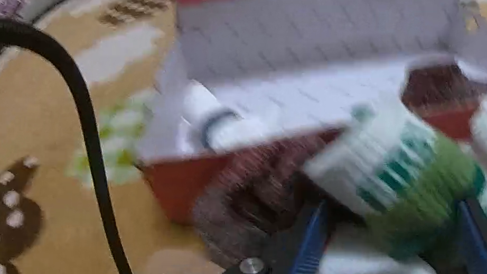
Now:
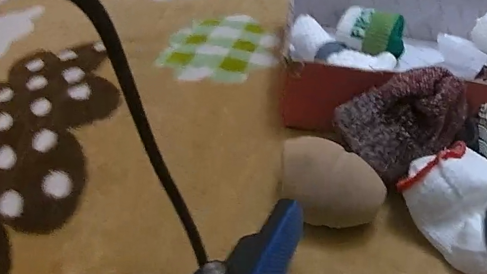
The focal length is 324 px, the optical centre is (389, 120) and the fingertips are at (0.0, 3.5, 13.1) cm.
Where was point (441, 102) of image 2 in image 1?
[282, 187]
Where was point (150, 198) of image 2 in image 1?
out of view
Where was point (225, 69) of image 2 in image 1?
[122, 166]
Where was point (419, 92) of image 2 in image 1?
[250, 182]
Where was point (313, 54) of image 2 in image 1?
[185, 137]
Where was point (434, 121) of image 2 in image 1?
[279, 210]
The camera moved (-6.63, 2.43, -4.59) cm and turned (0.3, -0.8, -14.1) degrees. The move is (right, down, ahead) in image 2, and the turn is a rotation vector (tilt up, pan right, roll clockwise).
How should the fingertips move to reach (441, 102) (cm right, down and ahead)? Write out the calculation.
In image 1: (282, 187)
Lens distortion: small
With the camera's turn undone = (282, 187) rotated by (-0.3, 0.8, 14.1) degrees = (274, 161)
Disparity in x = 274 - 441 = -167 px
Pixels from centre = 274 - 389 = -115 px
Depth = (focal length × move right - pixels from centre × move ahead) / disparity = (324 × (-6.63) - (-115) × (-4.59)) / (-167) = (-2148.12 - 527.85) / (-167) = -2675.97 / (-167) = 16.0 cm
Right of the camera = (x - centre x) × depth / focal length = (441 - 389) × 16.0 / 324 = 2.6 cm
Down from the camera = (y - centre y) × depth / focal length = (102 - 120) × 16.0 / 324 = -0.9 cm
Offset = (right, down, depth) - fingertips = (2.6, -0.9, 16.0) - (0.0, 3.5, 13.1) = (2.6, -4.4, 2.9) cm
Between the fingers? no
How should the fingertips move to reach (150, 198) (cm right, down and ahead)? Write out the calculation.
In image 1: out of view, so can't triangulate
Depth by eye ≈ 12.6 cm
Right of the camera ≈ -12.0 cm
Down from the camera ≈ 3.9 cm
Offset = (right, down, depth) - fingertips = (-12.0, 3.9, 12.6) - (0.0, 3.5, 13.1) = (-12.0, 0.4, -0.5) cm
Between the fingers? no
